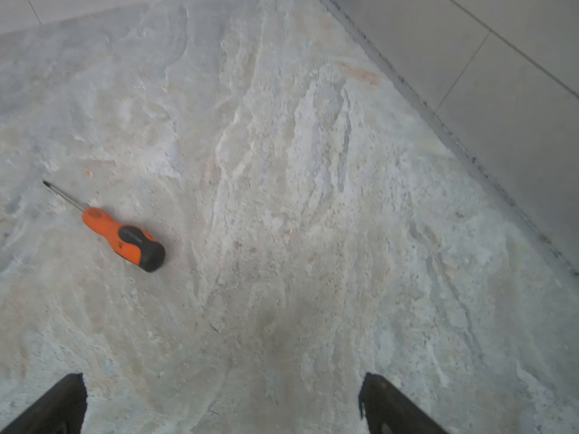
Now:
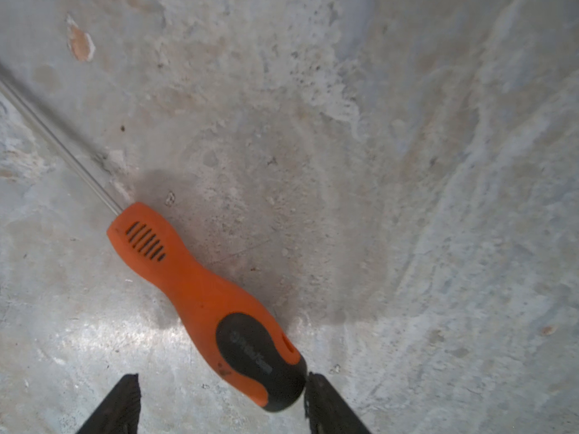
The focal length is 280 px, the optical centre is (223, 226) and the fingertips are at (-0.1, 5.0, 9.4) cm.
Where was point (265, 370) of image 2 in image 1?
[138, 241]
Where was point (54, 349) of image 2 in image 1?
[44, 288]
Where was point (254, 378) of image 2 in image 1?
[133, 243]
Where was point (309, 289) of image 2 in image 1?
[172, 234]
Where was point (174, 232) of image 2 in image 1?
[111, 215]
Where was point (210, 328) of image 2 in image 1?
[116, 230]
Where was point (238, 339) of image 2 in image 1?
[127, 232]
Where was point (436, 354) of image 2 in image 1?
[241, 253]
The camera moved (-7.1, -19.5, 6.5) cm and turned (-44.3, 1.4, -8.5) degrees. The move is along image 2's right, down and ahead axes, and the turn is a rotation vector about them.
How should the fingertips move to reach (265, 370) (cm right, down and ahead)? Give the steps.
Match in image 1: (138, 241)
Lens distortion: small
Corrected for the turn = (138, 241) rotated by (44.3, -1.4, 8.5) degrees = (117, -42)
Parallax in y = -42 − 370 = -412 px
Pixels from centre = -42 − 226 = -268 px
Depth = (focal length × move down − pixels from centre × move ahead) ÷ parallax = (280 × (-19.5) − (-268) × 6.5) ÷ (-412) = (-5460 − (-1742)) ÷ (-412) = -3718 ÷ (-412) = 9.0 cm
Right of the camera ≈ 1.4 cm
Down from the camera ≈ 4.3 cm
From the fingertips = (right, down, depth) − fingertips = (1.4, 4.3, 9.0) − (-0.1, 5.0, 9.4) = (1.5, -0.7, -0.4) cm
Between the fingers? yes
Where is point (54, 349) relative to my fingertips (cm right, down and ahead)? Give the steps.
Match in image 1: (44, 288)
Lens distortion: small
Corrected for the turn = (44, 288) rotated by (44.3, -1.4, 8.5) degrees = (8, 14)
Parallax in y = 14 − 349 = -335 px
Pixels from centre = 14 − 226 = -212 px
Depth = (focal length × move down − pixels from centre × move ahead) ÷ parallax = (280 × (-19.5) − (-212) × 6.5) ÷ (-335) = (-5460 − (-1378)) ÷ (-335) = -4082 ÷ (-335) = 12.2 cm
Right of the camera ≈ -7.4 cm
Down from the camera ≈ 5.0 cm
From the fingertips = (right, down, depth) − fingertips = (-7.4, 5.0, 12.2) − (-0.1, 5.0, 9.4) = (-7.3, 0.0, 2.8) cm
Between the fingers? no
